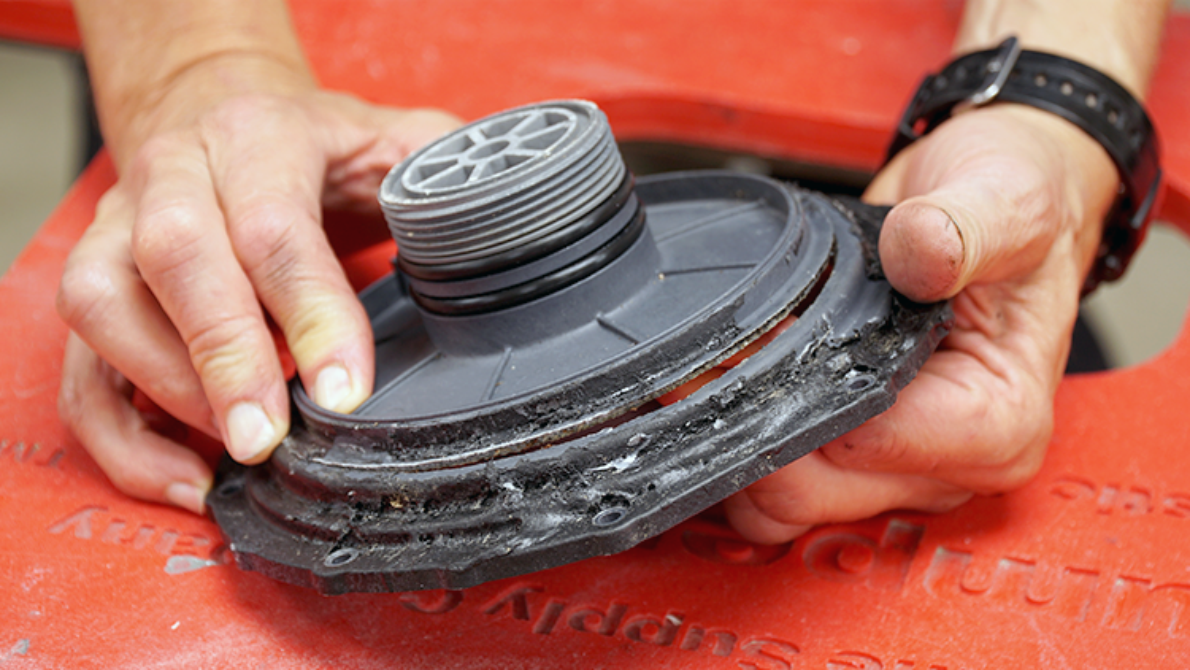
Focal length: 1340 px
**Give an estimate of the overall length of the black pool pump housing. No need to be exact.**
Measured end to end, the black pool pump housing is approximately 16 centimeters.

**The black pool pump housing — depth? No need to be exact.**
The z-distance from the camera to the black pool pump housing is 31 centimeters.

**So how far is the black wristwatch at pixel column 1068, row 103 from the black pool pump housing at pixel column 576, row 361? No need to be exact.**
The distance of the black wristwatch at pixel column 1068, row 103 from the black pool pump housing at pixel column 576, row 361 is about 18 centimeters.

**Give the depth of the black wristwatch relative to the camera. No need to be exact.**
From the viewpoint of this photo, the black wristwatch is 38 centimeters away.

